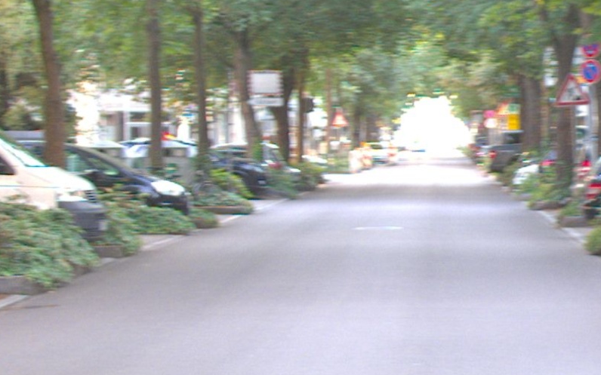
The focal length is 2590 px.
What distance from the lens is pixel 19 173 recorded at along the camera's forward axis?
111 ft

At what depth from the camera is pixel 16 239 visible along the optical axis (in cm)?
2861

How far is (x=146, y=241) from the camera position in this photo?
36.3 meters

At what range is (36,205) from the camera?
1223 inches

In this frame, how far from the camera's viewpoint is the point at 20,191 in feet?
111

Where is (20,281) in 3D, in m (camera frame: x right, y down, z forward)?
(-2.99, 1.00, 27.93)

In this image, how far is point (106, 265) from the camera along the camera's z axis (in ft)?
104

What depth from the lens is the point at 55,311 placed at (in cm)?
2516

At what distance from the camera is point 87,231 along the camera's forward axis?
3118cm

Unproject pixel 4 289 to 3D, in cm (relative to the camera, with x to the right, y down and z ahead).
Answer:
(-316, 108, 2788)

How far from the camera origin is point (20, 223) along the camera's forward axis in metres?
28.8
